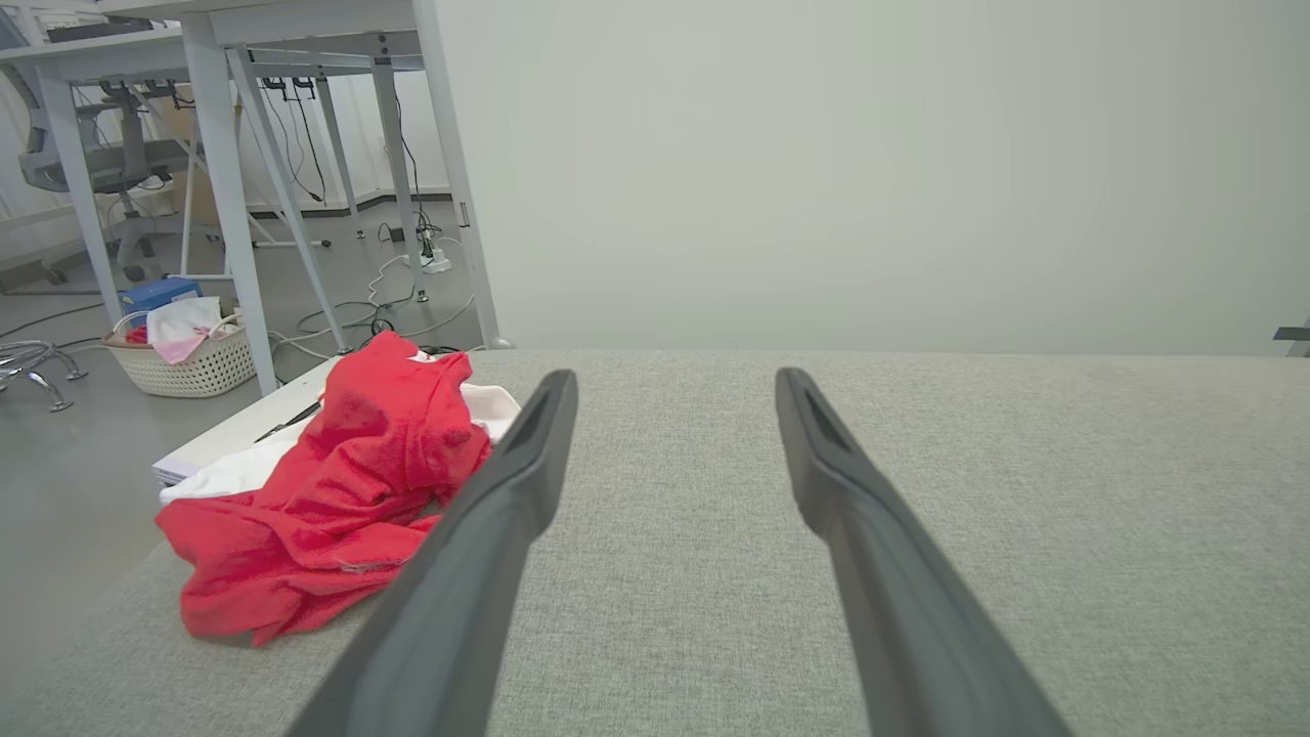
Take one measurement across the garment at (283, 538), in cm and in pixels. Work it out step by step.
Physical span ~ 16.7 cm
Endpoints: (184, 622), (459, 392)
Apparent span = sqrt((459 - 184)**2 + (622 - 392)**2) = 359 px
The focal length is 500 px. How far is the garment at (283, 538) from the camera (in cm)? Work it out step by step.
Depth = focal length * physical span / apparent span = 500 * 16.7 / 359 = 23.3 cm
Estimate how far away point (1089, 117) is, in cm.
55.2
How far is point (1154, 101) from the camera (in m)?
0.535
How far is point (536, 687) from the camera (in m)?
0.214
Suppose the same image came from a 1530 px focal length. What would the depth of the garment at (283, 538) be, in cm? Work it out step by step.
Depth = focal length * physical span / apparent span = 1530 * 16.7 / 359 = 71.2 cm
